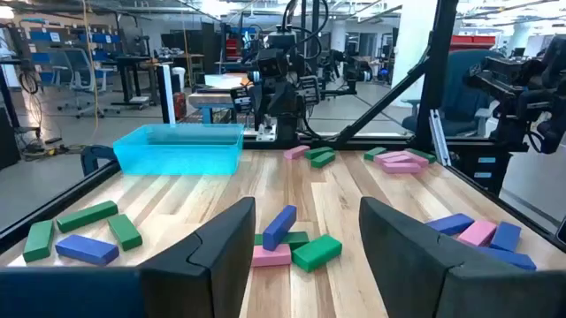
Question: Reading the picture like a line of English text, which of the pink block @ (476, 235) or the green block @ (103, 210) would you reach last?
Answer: The pink block.

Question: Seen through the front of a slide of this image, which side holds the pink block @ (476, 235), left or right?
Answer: Right.

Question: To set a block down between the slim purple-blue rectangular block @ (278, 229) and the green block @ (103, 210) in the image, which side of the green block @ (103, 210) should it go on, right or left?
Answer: Right.

